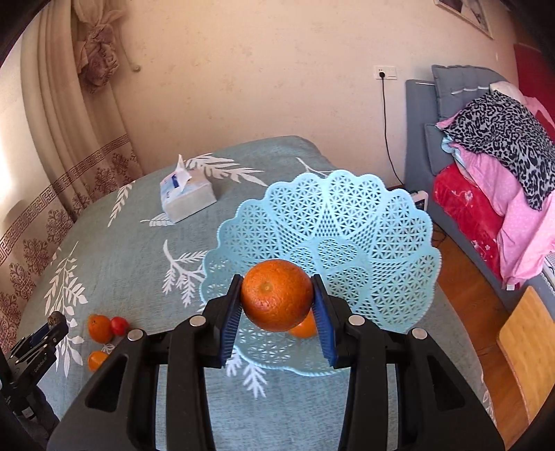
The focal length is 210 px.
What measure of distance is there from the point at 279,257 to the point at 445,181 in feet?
4.13

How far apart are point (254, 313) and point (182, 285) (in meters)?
0.18

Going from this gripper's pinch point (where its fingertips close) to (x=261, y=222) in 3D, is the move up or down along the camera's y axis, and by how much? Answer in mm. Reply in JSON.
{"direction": "up", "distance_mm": 43}

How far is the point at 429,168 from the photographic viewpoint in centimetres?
106.5

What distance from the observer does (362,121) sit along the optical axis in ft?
3.60

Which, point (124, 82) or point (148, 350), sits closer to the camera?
point (148, 350)

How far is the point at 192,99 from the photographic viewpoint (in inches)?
35.42

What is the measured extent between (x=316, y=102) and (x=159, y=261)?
43.60 inches

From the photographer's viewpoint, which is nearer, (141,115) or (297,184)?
(297,184)

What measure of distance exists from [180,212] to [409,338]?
363 millimetres

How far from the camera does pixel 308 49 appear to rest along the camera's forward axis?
82.2 centimetres

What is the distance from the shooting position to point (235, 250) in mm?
234

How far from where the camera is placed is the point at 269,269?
10.6 cm

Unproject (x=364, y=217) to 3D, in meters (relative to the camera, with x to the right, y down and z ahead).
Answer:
(0.101, -0.011, 0.227)

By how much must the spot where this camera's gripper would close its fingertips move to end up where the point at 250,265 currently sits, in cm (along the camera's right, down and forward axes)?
(-2.8, 0.5, 10.5)

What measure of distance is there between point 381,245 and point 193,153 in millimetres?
1122

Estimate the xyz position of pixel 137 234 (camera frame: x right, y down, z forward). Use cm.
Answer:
(-26.5, 1.3, 35.1)

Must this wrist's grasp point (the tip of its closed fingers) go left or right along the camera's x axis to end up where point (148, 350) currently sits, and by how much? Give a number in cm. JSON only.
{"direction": "left", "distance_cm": 4.8}

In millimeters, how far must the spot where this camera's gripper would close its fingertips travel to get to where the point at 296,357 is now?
60

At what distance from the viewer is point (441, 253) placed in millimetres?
971

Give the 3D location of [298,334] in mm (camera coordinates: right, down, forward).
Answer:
(19, 85, 155)

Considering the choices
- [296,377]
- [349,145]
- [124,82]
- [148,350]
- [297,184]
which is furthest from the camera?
[349,145]

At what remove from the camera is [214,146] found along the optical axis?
1.08m

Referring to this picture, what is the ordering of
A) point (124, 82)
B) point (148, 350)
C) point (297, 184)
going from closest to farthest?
point (148, 350), point (297, 184), point (124, 82)

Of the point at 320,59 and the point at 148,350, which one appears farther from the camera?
the point at 320,59

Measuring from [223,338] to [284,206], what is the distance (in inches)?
8.08

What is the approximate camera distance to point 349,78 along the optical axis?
934mm
